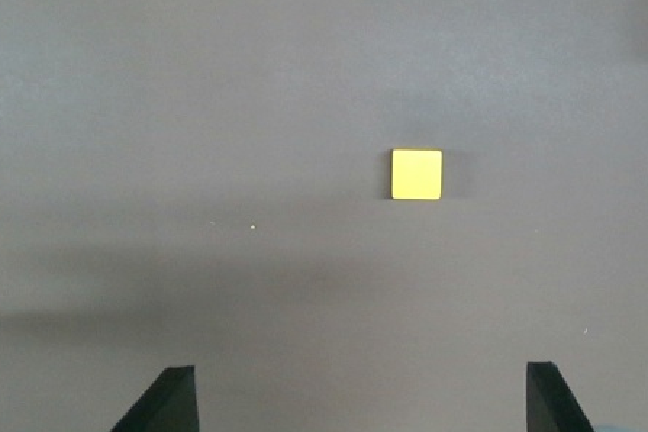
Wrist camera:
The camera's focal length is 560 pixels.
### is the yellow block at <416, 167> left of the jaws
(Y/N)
N

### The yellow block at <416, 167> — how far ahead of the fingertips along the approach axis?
0.406 m

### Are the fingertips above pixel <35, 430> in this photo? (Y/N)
Y

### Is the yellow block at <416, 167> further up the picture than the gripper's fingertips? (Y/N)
Y

